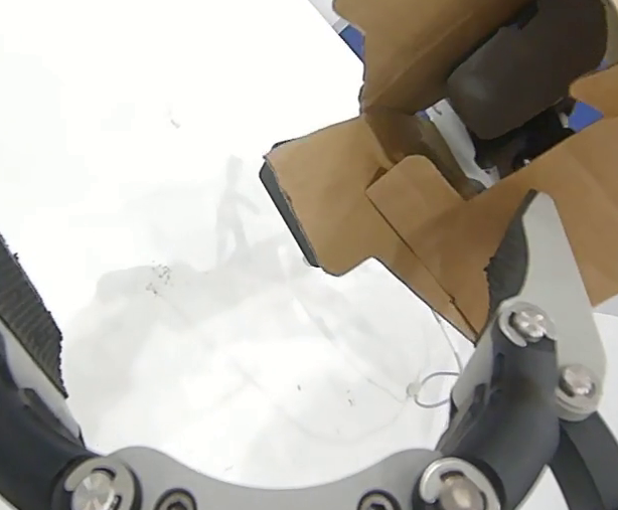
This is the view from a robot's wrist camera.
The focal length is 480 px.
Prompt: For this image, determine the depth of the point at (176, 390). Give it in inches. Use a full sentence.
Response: The point at (176, 390) appears at a camera distance of 13.2 inches.

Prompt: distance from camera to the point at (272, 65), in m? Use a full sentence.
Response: Seen from the camera, the point at (272, 65) lies at a depth of 0.494 metres.

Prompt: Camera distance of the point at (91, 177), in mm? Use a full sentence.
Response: Relative to the camera, the point at (91, 177) sits at a depth of 334 millimetres.

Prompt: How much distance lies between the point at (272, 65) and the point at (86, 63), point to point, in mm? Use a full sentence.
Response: distance from the point at (272, 65) to the point at (86, 63) is roughly 203 millimetres

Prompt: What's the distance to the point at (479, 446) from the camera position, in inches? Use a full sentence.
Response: In this image, the depth of the point at (479, 446) is roughly 3.0 inches.

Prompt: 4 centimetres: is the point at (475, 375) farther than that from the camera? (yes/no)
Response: yes

